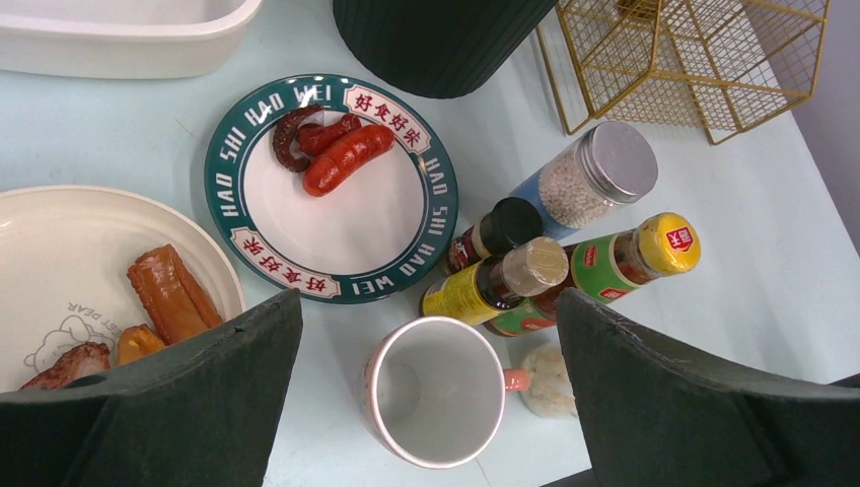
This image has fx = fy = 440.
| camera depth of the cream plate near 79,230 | 11 in |
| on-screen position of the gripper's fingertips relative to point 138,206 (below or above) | below |
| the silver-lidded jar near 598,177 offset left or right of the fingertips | right 4 in |
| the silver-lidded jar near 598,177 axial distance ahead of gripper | 5 in |
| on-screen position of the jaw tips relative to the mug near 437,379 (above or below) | above |
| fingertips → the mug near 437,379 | 7 in |
